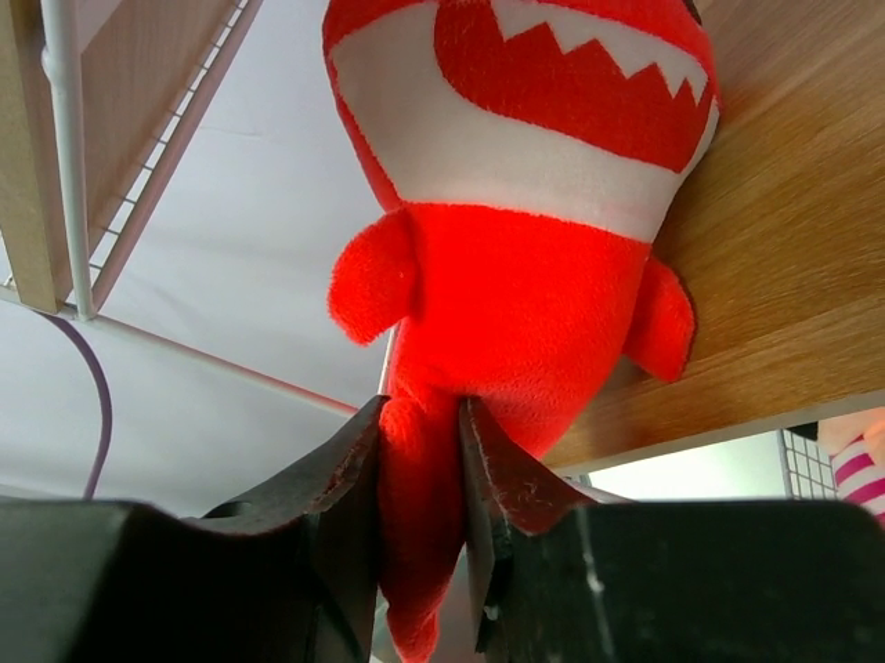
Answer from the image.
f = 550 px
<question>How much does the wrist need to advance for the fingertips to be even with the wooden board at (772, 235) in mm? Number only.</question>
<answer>33</answer>
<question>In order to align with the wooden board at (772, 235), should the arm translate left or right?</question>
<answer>right</answer>
